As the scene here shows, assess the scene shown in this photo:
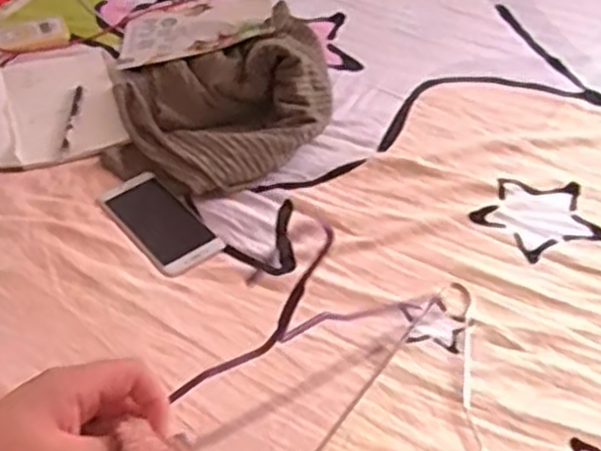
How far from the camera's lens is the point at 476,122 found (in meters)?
0.94

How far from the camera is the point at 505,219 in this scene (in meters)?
0.83

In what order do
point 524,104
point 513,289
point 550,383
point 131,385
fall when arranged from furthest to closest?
point 524,104 → point 513,289 → point 550,383 → point 131,385

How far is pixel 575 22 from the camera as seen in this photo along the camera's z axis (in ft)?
3.58

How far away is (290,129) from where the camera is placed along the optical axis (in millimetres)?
846

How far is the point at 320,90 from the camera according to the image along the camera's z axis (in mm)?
904

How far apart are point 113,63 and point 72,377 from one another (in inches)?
27.11

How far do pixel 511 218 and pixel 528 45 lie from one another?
323 millimetres

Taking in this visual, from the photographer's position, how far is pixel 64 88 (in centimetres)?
92.9

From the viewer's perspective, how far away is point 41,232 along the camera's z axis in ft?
2.52

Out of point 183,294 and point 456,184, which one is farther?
point 456,184

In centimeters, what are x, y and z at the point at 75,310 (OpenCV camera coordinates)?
(-21.8, 8.2, 71.2)

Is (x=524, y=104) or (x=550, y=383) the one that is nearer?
(x=550, y=383)

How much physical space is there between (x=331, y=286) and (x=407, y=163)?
0.20 m

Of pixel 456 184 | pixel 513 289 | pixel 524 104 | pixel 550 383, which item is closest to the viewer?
pixel 550 383

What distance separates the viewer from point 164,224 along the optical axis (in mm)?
812

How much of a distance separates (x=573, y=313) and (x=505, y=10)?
516 millimetres

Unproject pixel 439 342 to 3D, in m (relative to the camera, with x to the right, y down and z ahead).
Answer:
(0.121, 0.106, 0.722)

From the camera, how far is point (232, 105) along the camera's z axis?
0.89 metres

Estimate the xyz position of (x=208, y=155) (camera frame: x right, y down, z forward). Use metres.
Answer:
(-0.103, -0.076, 0.826)

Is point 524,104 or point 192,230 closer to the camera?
point 192,230

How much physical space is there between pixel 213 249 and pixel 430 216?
22.9 centimetres

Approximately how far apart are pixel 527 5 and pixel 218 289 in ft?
2.13
